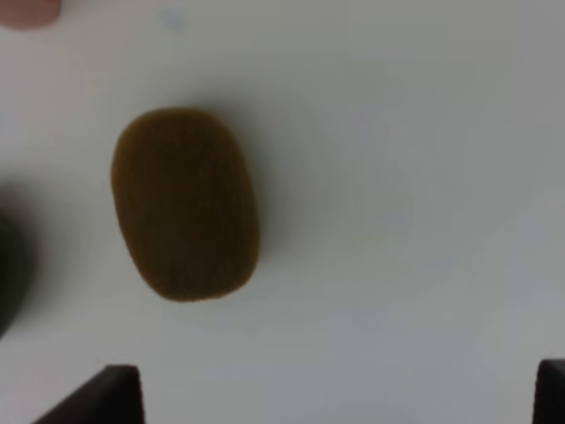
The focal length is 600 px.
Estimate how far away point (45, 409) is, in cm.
29.9
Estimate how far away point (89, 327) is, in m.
0.29
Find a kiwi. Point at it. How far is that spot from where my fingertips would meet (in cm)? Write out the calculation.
Where the fingertips would meet: pixel (341, 395), depth ≈ 12.0 cm
Kiwi: pixel (181, 178), depth ≈ 24.8 cm
Ahead = object depth - fingertip depth = 24.8 - 12.0 = 12.8 cm
Right of the fingertips ≈ -6.1 cm
Down from the fingertips ≈ -5.6 cm
Distance = √(ahead² + right² + down²) = √(12.8² + (-6.1)² + (-5.6)²) = 15.2 cm
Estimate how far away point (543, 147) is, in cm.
27.9
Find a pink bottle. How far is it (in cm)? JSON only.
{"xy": [30, 15], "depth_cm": 24.9}
